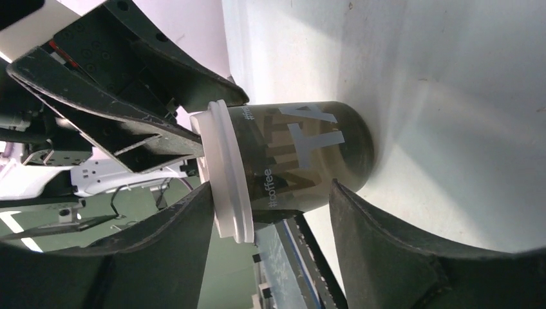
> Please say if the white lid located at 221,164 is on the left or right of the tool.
Left
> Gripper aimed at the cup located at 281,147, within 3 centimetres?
Yes
